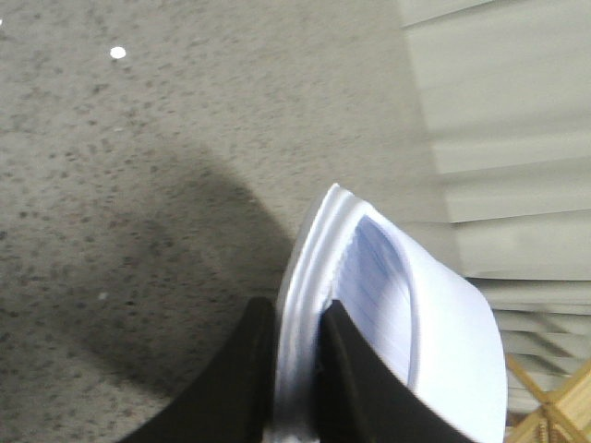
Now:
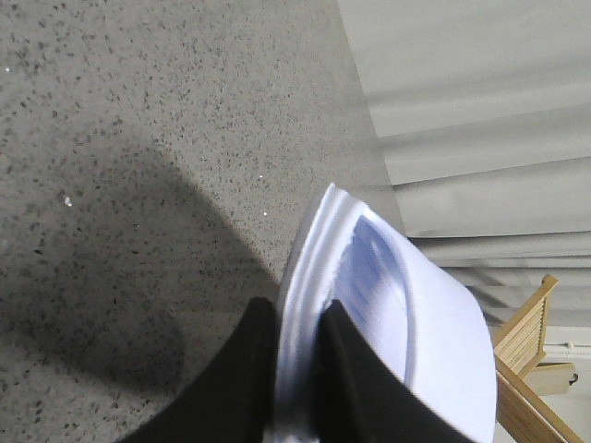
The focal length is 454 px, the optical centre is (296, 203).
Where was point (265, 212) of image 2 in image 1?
hidden
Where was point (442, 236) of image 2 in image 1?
[503, 277]
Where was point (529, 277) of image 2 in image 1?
out of view
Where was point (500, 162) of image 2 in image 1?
[572, 205]
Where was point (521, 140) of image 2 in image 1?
out of view
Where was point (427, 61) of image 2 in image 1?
[496, 99]
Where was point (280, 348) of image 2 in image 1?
moved
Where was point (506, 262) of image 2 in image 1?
[572, 309]
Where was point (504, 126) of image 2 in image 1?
[577, 168]
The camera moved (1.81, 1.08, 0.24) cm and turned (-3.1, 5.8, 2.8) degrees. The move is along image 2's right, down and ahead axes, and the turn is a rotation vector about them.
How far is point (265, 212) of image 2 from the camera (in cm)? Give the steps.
Same point in image 1: hidden, so can't triangulate
Estimated depth ≈ 33.3 cm
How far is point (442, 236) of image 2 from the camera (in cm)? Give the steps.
Same point in image 1: (503, 277)
Lens distortion: small
Corrected for the turn = (503, 277) rotated by (3.1, -5.8, -2.8) degrees = (451, 241)
Disparity in x = 451 - 442 = 9 px, too small to triangulate
Estimated depth ≈ 99.5 cm
